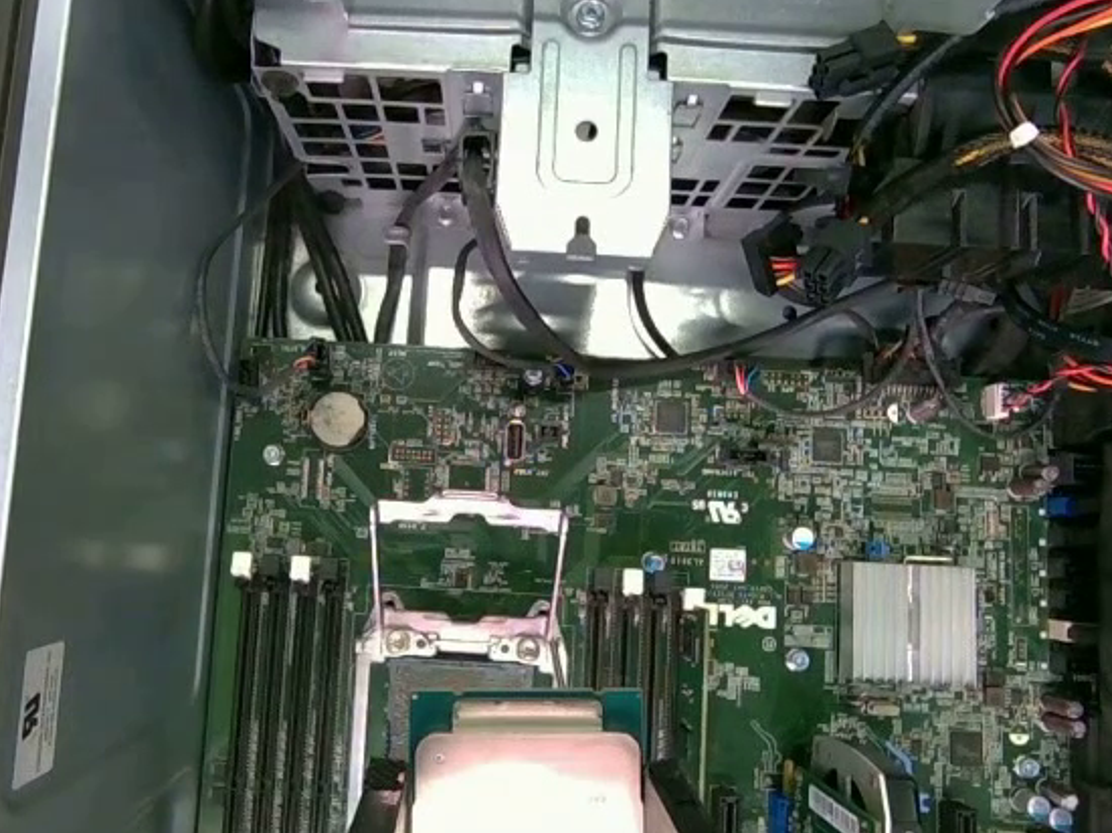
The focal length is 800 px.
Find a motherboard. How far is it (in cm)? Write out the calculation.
Position in the image: (815, 591)
Opposite edges: (218, 607), (1047, 649)
Size in pixels = √((1047 - 218)² + (649 - 607)²) = 830 px
True size ≈ 30.2 cm
Distance from the camera = focal length × true size / size in pixels = 800 × 30.2 / 830 = 29.1 cm
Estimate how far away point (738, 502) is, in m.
0.29
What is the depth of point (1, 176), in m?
0.15
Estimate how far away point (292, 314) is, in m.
0.32
